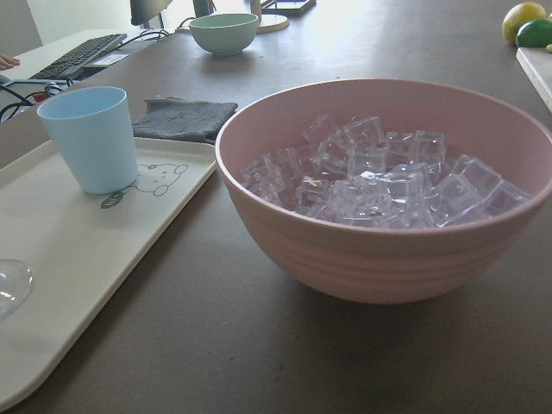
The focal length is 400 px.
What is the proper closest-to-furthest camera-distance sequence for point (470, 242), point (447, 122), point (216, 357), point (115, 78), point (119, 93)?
point (470, 242) < point (216, 357) < point (447, 122) < point (119, 93) < point (115, 78)

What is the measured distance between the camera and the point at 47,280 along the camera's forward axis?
301 millimetres

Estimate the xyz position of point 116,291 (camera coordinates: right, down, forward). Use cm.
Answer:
(-11.5, 5.9, 28.8)

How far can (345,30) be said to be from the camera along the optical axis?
870 millimetres

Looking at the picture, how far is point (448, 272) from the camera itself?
0.623ft

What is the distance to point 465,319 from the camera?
248 millimetres

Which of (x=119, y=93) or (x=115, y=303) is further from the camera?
(x=119, y=93)

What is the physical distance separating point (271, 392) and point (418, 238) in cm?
11.8

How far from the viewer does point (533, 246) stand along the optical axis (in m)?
0.296

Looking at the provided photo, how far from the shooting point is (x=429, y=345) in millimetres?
235

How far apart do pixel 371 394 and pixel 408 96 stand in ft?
0.714

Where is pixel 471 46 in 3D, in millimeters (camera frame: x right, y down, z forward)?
(349, -292, 716)

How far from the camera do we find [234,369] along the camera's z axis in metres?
0.231

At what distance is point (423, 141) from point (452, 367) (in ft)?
0.517

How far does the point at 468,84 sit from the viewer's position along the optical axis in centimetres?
56.7

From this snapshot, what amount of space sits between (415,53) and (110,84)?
20.74 inches

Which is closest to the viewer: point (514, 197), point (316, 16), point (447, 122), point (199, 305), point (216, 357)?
point (514, 197)

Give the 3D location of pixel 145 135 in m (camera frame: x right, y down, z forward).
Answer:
(-0.156, -0.087, 0.477)

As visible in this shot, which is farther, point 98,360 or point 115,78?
point 115,78

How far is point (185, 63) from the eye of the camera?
750 millimetres

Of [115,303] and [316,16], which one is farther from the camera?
[316,16]

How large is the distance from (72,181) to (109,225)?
4.08 inches

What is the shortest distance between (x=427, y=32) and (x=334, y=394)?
806 millimetres
